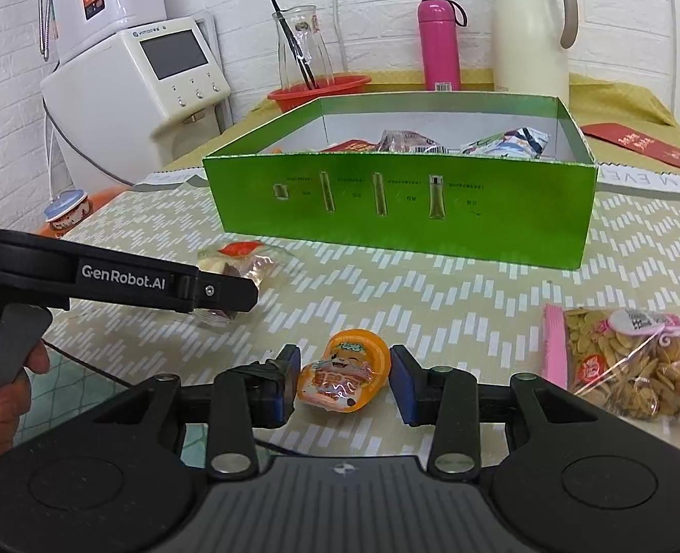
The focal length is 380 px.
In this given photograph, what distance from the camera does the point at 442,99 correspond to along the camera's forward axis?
36.3 cm

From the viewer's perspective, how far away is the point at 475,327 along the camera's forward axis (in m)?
0.19

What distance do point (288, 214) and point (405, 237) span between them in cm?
8.9

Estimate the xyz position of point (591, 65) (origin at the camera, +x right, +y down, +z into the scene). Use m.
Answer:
(0.455, -0.376, 0.498)

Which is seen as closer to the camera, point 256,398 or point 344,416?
point 256,398

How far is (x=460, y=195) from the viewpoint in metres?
0.21

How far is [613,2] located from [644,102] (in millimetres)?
193

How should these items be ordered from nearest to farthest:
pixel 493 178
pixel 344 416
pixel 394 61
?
pixel 344 416 → pixel 493 178 → pixel 394 61

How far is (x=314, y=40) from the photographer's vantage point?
0.56 metres

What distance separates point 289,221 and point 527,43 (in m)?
0.47

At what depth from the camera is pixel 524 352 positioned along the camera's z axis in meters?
0.17

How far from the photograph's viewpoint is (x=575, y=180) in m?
0.17

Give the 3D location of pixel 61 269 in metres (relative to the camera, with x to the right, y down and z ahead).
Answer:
(-0.090, -0.001, 0.099)

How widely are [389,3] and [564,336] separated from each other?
0.68m

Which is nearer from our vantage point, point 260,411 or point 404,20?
point 260,411

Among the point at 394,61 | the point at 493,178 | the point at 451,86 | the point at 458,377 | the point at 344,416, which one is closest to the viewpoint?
the point at 458,377

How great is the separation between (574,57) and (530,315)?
61.1cm

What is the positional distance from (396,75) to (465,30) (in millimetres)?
162

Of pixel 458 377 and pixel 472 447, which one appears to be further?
pixel 458 377

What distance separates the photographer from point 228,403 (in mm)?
77

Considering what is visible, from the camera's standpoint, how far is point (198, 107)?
2.238ft

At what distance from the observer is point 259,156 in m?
0.25

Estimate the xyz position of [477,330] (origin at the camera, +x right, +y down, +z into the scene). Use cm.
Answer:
(6.9, 2.8, 18.4)
